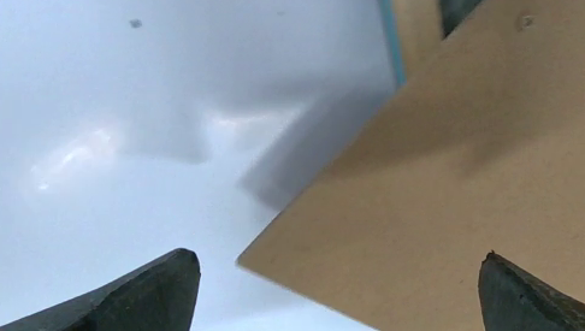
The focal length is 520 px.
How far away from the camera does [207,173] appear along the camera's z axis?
189mm

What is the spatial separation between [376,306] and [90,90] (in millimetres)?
122

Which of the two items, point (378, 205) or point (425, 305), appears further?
point (425, 305)

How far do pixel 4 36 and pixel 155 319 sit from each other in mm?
96

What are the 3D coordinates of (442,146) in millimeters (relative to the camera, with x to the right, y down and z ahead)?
(48, -6, 163)

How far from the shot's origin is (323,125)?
18.4cm

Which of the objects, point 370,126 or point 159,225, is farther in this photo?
point 159,225

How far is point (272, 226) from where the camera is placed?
16.6 centimetres

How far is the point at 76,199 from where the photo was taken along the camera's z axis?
0.19 metres

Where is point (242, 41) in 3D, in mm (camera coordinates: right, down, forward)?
(-15, -38, 167)

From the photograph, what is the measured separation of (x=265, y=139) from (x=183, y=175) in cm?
3.2

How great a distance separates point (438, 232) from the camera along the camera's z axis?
181mm

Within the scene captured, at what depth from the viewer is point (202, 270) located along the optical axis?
0.21m

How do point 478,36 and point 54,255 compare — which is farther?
point 54,255

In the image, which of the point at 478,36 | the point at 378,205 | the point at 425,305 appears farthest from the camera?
the point at 425,305

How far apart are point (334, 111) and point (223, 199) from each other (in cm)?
5.2

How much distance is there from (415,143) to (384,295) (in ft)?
0.20

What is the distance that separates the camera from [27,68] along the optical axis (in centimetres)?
16.6

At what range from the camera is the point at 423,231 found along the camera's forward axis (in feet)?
0.59

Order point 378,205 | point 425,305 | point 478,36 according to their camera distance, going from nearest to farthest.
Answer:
point 478,36 → point 378,205 → point 425,305

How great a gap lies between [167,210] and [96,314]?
9.9cm

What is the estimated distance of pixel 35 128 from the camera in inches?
6.91

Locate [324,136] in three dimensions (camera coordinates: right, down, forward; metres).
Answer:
(0.012, -0.010, 0.186)
